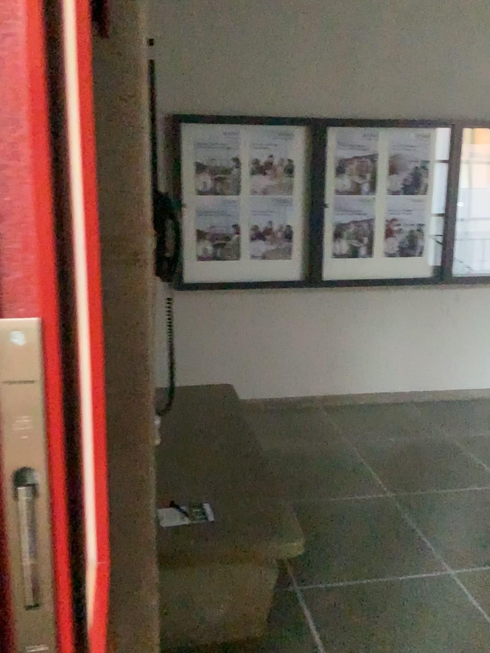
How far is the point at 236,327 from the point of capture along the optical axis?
4.65 meters

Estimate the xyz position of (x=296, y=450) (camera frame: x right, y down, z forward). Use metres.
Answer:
(0.31, 0.75, 4.07)

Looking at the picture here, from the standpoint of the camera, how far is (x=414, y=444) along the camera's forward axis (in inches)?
164

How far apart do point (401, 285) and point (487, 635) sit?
2.70m

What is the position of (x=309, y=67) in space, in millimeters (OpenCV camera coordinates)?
(418, -1683, 4327)

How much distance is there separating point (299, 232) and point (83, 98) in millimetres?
4004

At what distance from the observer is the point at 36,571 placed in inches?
20.9

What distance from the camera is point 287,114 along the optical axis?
438 cm

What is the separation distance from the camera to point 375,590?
2746 mm

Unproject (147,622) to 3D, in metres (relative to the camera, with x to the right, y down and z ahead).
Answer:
(-0.17, 0.52, 1.21)

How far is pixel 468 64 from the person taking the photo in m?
4.49

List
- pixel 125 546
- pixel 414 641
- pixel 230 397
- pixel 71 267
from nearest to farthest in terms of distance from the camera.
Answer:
pixel 71 267 < pixel 125 546 < pixel 414 641 < pixel 230 397

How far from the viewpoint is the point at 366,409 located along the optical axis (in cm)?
478

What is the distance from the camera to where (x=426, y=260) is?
15.6 feet

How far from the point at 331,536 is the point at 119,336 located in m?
2.36

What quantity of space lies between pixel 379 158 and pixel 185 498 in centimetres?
291

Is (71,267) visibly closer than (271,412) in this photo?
Yes

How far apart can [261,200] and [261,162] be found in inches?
9.8

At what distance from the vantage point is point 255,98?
4.32 metres

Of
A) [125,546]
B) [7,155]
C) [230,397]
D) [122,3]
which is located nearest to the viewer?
[7,155]

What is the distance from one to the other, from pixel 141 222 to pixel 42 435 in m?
0.63

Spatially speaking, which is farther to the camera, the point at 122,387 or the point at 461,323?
the point at 461,323

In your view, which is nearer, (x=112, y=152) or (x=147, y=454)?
(x=112, y=152)
